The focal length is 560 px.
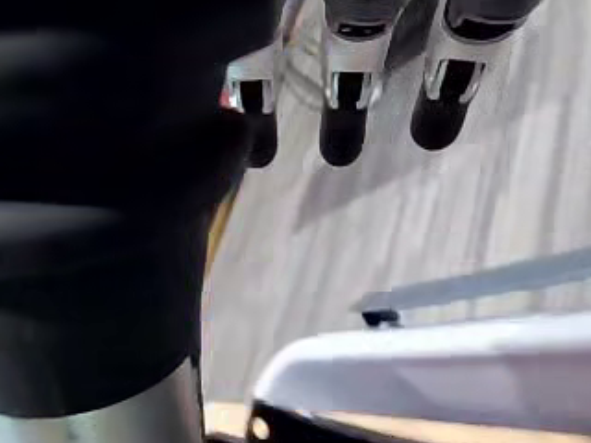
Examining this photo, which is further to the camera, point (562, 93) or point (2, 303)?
point (562, 93)

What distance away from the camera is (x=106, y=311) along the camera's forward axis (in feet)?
0.20

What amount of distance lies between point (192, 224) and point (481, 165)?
3.530 feet

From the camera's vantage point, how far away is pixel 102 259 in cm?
5.6

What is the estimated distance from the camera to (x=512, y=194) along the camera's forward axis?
981 millimetres

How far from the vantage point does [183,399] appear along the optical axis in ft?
0.24

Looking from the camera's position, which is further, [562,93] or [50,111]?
[562,93]

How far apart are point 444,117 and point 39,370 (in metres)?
0.14

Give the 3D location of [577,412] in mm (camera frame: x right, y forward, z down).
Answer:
(94, 188, 64)

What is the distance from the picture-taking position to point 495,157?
1.06 meters

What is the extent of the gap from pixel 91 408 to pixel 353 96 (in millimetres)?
137

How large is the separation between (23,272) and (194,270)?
0.02m

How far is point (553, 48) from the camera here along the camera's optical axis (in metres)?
1.07

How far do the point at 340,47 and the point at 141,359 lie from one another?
12.2 cm

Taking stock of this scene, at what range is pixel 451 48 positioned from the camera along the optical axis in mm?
145

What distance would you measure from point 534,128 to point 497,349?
2.951 feet

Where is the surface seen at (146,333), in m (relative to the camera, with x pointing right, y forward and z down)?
(-0.017, 0.063, 0.013)

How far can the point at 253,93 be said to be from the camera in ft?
0.52

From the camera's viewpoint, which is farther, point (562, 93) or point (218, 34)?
point (562, 93)

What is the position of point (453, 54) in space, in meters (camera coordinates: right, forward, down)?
(0.038, 0.146, -0.040)

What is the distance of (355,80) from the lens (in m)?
0.17
